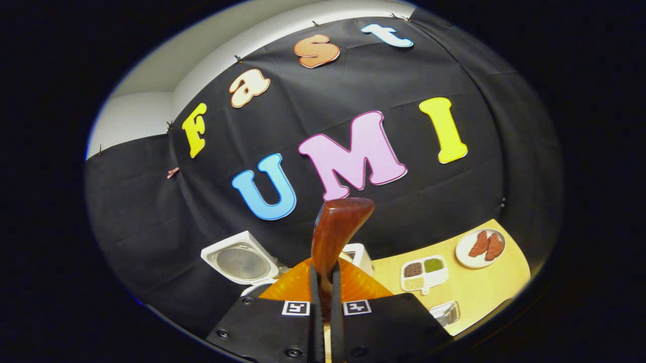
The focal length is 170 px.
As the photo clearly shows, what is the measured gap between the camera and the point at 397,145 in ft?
1.812

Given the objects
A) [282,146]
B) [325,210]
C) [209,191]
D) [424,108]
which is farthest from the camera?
[209,191]

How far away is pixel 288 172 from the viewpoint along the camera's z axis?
697 millimetres

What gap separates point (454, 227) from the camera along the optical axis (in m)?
0.565

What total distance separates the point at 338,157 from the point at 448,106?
549mm

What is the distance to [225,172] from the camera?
0.789 meters

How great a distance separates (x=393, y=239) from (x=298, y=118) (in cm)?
73.4

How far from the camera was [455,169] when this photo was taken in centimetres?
50.6

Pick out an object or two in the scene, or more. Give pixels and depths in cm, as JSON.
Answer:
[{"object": "spoon", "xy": [335, 234], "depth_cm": 9.1}]

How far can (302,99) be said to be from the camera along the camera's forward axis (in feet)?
1.918

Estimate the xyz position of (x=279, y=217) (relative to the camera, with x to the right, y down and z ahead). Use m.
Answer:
(-0.227, 0.186, 0.780)

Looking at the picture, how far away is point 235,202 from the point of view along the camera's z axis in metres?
0.833

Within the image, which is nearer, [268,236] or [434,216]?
[434,216]

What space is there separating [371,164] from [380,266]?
0.479 m

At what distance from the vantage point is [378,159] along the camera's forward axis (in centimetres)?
58.6

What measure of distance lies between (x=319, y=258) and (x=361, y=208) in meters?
0.050

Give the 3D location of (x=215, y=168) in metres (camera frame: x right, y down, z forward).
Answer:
(-0.645, -0.109, 0.800)
